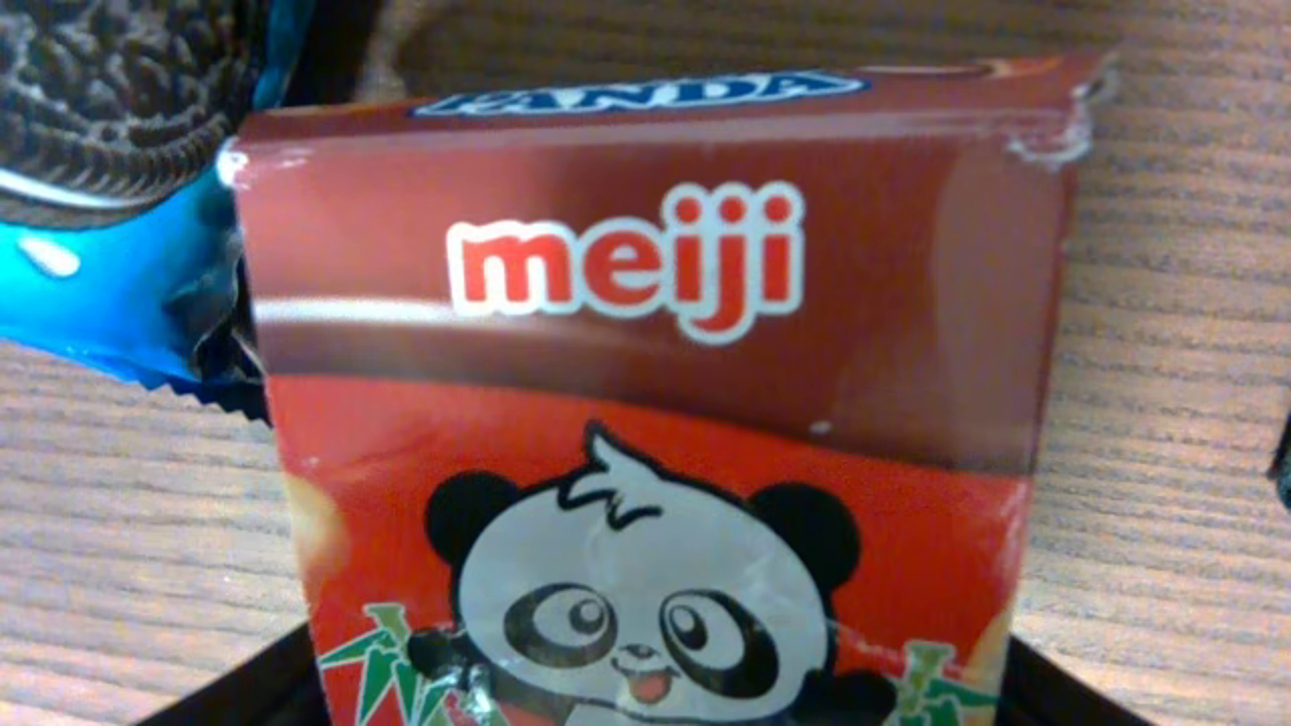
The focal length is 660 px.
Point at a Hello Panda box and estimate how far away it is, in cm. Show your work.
Pixel: (656, 305)
Endpoints: (276, 428), (1044, 389)
Size in pixels = √((1044 - 276)² + (428 - 389)²) = 769 px
True size ≈ 6.4 cm
Distance = focal length × true size / size in pixels = 660 × 6.4 / 769 = 5.5 cm
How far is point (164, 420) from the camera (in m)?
0.101
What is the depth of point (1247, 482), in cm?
9.4
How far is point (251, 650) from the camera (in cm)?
11.4
